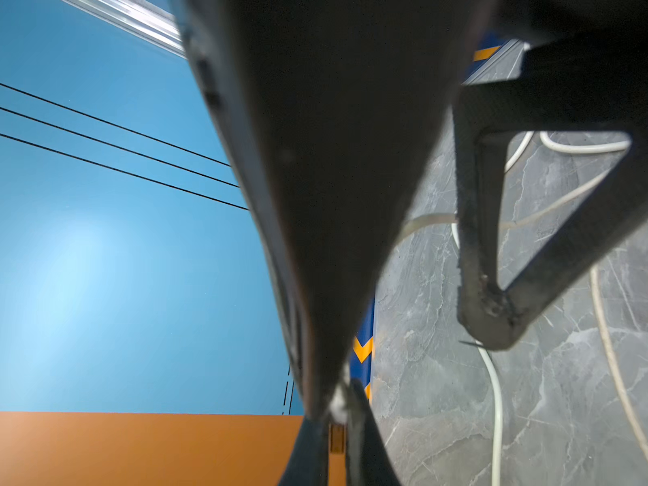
Which sits further from the lens, point (367, 388) or point (58, 390)?
Point (367, 388).
checking depth order, point (471, 373) or point (219, 159) nearer the camera?
Point (471, 373).
Can you estimate how far point (145, 375) is from point (367, 388)? [centimeters]
38.0 cm.
Distance of point (219, 397) from the lens? [centimeters]
44.3 cm.
How far off is point (145, 375) from whoever took this picture? [centimeters]
41.6 cm.
camera to point (75, 443) distance pls
[centimeters]
36.8 cm.
Between point (471, 373) and point (58, 390), what's the distance? [centimeters]
53.0 cm.
